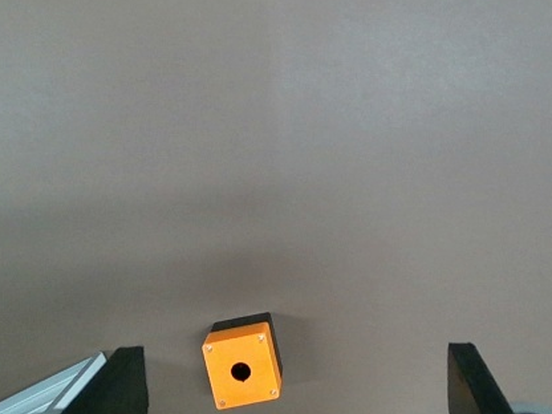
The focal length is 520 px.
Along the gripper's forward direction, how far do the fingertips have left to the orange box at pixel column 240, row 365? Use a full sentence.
Depth-wise, along the approach, the orange box at pixel column 240, row 365 lies in front of the fingers by 387 millimeters.

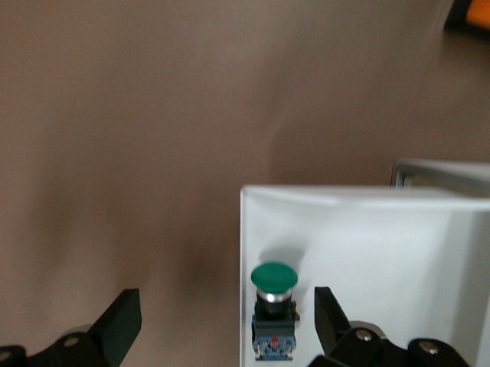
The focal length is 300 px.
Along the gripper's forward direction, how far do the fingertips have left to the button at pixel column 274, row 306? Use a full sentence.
Depth-wise, along the approach, the button at pixel column 274, row 306 lies in front of the fingers by 55 millimeters.

